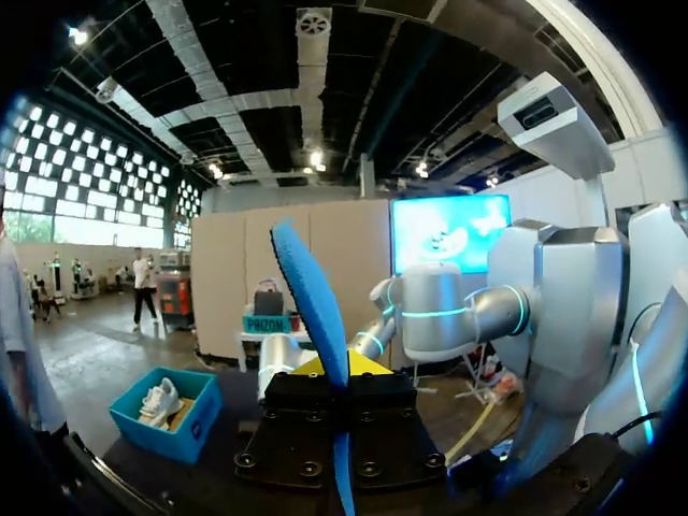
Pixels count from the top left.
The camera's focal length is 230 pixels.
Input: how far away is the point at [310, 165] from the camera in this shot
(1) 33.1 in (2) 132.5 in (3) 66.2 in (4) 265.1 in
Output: (4)
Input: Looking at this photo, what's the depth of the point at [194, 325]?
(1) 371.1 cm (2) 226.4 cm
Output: (1)
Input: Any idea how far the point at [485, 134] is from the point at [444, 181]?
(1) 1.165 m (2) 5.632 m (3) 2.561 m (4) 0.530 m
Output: (3)
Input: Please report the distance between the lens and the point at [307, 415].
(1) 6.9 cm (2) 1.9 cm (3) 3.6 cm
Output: (1)
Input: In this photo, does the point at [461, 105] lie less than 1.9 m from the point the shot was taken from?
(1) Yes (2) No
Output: (2)
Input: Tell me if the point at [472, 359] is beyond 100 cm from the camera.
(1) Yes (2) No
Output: (1)
